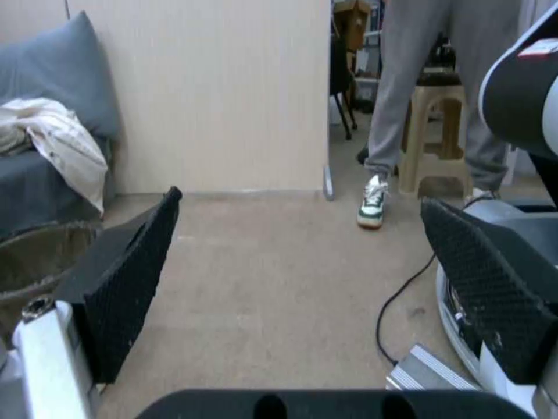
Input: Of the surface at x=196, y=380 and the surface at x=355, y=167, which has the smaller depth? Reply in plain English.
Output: The surface at x=196, y=380 is nearer.
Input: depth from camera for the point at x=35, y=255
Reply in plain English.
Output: Somewhere near 2 ft.
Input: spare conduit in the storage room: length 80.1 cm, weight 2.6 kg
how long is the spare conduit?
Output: 80.1 cm
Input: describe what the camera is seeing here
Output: A view between two black gripper fingers of a bare beige floor, with a light partition panel, a grey cushioned seat with a white cloth on it at left, and a person in grey pants standing near a beige plastic stool at right.
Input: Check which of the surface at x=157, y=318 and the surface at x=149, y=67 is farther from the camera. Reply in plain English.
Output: The farther one is the surface at x=149, y=67.
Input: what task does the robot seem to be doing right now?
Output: Not clear, the open gripper is holding nothing
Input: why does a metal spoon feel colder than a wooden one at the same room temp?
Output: Metal conducts heat away from your hand faster than wood does.
